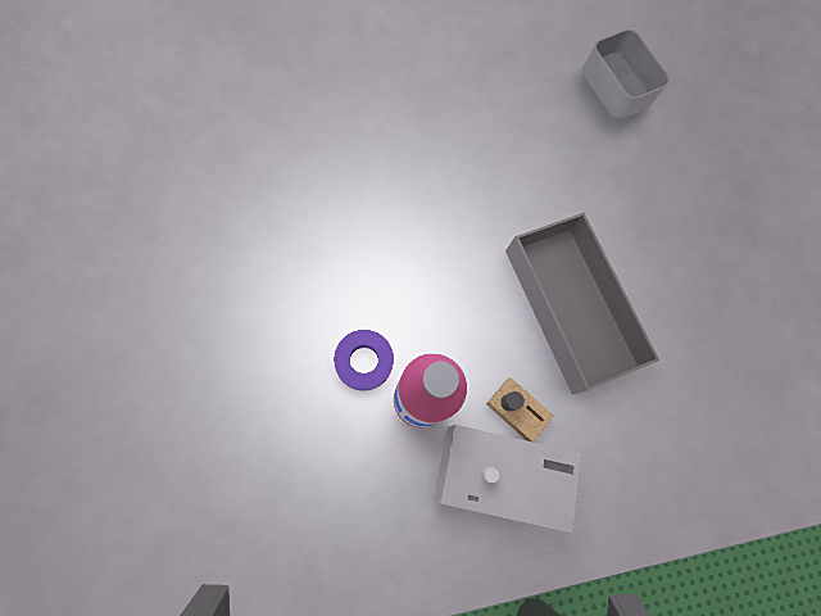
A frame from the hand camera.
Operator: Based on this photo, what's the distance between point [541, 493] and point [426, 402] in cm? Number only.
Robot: 17.3
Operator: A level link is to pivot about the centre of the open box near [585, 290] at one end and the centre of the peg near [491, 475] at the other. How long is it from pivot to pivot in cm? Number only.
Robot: 23.0
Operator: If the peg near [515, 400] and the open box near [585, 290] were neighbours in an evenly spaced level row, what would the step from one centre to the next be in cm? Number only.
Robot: 14.7
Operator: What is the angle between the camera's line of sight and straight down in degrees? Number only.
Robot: 16
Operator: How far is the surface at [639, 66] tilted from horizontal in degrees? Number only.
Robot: 89
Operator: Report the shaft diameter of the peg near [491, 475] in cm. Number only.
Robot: 1.4
